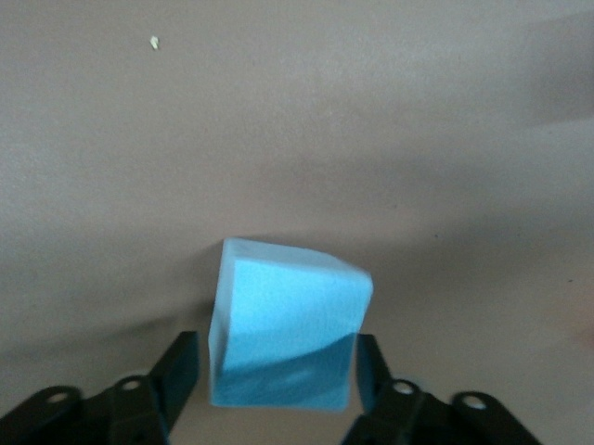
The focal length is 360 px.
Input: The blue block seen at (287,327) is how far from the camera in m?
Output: It's about 0.149 m away.
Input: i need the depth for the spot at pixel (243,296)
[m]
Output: I'd say 0.144 m.
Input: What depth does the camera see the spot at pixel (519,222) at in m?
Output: Approximately 0.236 m.
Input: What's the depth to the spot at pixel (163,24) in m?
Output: The camera is 0.173 m from the spot at pixel (163,24).
